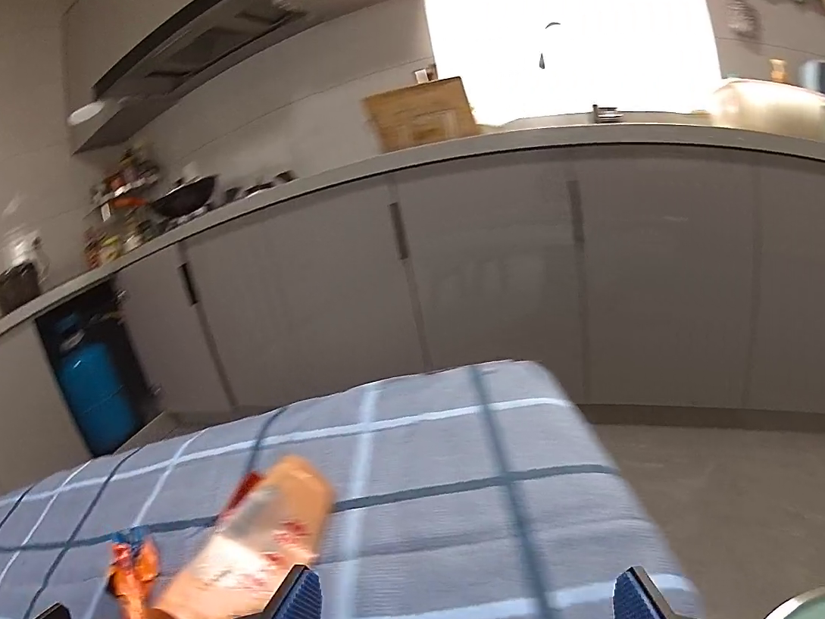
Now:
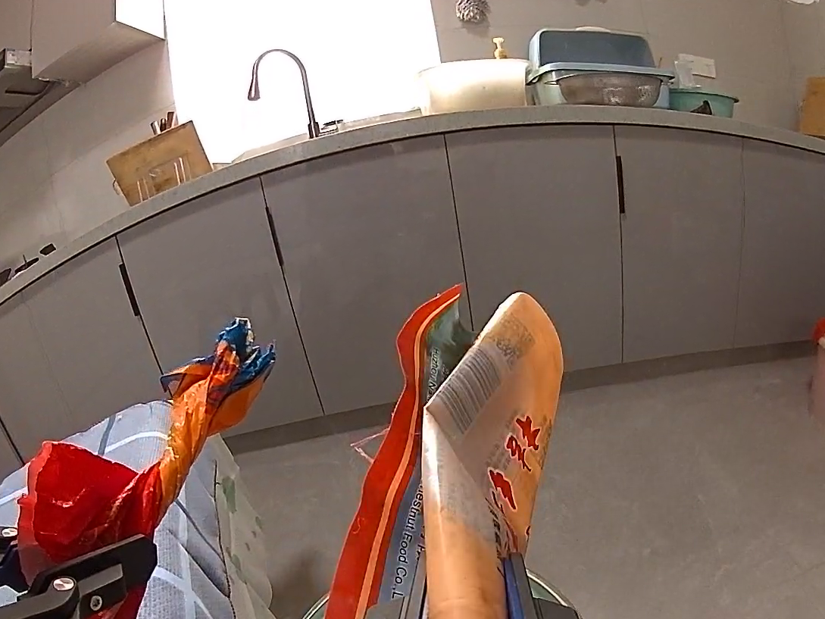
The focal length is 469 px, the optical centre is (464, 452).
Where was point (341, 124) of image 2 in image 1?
[618, 112]
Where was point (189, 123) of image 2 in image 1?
[456, 79]
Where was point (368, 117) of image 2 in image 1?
[645, 112]
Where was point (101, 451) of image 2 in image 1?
[487, 406]
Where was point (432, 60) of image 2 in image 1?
[706, 66]
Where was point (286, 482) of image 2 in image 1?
hidden
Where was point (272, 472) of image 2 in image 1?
hidden
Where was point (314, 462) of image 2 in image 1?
hidden
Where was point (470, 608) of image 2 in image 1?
moved
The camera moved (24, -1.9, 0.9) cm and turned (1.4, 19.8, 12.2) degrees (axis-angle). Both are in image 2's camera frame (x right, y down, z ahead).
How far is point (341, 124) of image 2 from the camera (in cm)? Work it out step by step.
Same point in image 1: (618, 112)
Lens distortion: too large to triangulate
Depth ≈ 120.9 cm
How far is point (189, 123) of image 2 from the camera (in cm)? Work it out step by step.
Same point in image 1: (456, 79)
Lens distortion: too large to triangulate
Depth ≈ 101.5 cm
